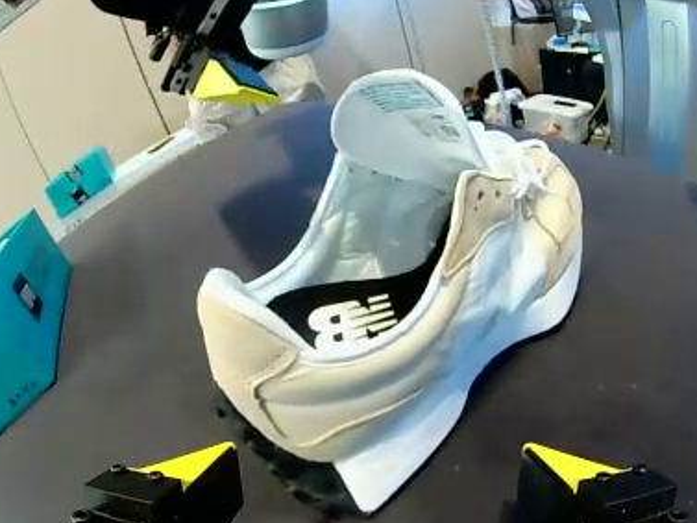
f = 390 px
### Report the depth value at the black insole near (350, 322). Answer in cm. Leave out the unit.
17.6

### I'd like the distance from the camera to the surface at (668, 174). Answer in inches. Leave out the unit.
12.0

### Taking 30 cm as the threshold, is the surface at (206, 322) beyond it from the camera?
No.

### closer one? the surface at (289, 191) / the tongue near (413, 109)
tongue near (413, 109)

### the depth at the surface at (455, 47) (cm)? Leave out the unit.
241.5

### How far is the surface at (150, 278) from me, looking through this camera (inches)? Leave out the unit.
17.0

